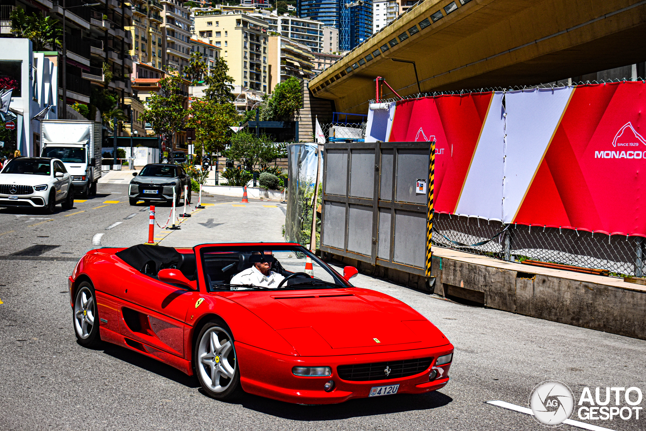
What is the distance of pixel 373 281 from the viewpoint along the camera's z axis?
11.8m

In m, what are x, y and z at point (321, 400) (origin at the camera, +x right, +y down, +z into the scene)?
(-0.01, 1.25, 4.41)

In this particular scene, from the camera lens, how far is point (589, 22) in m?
17.4

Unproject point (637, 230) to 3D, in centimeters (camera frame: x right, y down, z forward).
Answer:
(411, 19, 848)

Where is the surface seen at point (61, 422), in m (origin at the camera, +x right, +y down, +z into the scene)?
(-1.76, 1.40, 4.38)

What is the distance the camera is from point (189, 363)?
5148mm

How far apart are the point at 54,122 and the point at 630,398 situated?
28.6 metres

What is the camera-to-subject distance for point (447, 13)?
21.5 metres

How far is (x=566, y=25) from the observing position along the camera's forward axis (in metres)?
18.4

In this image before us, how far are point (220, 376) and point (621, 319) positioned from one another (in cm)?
547

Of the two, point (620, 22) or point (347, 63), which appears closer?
point (620, 22)

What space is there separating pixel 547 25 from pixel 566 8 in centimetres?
118

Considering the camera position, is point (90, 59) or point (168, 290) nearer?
point (168, 290)

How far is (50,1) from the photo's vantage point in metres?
64.9

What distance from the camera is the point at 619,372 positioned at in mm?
6352

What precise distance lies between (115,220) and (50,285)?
1066 cm

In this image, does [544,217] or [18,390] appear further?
[544,217]

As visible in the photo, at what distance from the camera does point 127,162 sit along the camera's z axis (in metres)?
77.6

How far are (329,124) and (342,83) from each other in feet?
8.45

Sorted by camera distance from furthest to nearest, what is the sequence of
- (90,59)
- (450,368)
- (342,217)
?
(90,59)
(342,217)
(450,368)

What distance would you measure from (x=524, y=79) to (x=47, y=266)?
1926 centimetres

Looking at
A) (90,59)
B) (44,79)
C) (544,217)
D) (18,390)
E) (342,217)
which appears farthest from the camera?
(90,59)

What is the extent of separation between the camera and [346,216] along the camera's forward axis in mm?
12609
